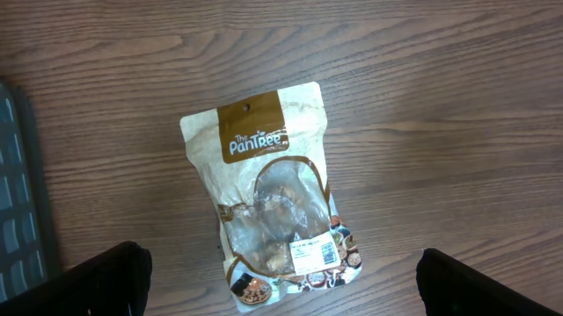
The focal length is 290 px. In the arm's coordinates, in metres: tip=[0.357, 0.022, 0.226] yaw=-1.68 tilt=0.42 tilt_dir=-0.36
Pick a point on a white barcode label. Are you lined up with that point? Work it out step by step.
White barcode label: at (316, 255)
Where the gripper would land: (260, 181)
Gap right in the picture ≈ 0.059 m
Gap up in the picture ≈ -0.079 m
Picture right, in the arm's axes = (cos(yaw), sin(yaw)) = (cos(-1.68), sin(-1.68)) = (-0.109, -0.994)
Picture up, in the arm's axes = (-sin(yaw), cos(yaw)) = (0.994, -0.109)
Move = gap right × picture right + gap up × picture up = 0.059 × (-0.109, -0.994) + (-0.079) × (0.994, -0.109) = (-0.085, -0.050) m
Target = tip + move = (0.357, 0.022) + (-0.085, -0.050) = (0.272, -0.028) m
Distance to move = √((-0.085)² + (-0.050)²) = 0.099 m
Lined up (within 0.02 m)? 0.099 ≥ 0.02, so no
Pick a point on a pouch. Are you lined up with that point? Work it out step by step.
Pouch: at (274, 202)
Where the gripper would land: (260, 181)
Gap right in the picture ≈ 0.015 m
Gap up in the picture ≈ -0.023 m
Picture right, in the arm's axes = (cos(yaw), sin(yaw)) = (cos(-1.68), sin(-1.68)) = (-0.109, -0.994)
Picture up, in the arm's axes = (-sin(yaw), cos(yaw)) = (0.994, -0.109)
Move = gap right × picture right + gap up × picture up = 0.015 × (-0.109, -0.994) + (-0.023) × (0.994, -0.109) = (-0.024, -0.012) m
Target = tip + move = (0.357, 0.022) + (-0.024, -0.012) = (0.333, 0.010) m
Distance to move = √((-0.024)² + (-0.012)²) = 0.027 m
Lined up (within 0.02 m)? 0.027 ≥ 0.02, so no
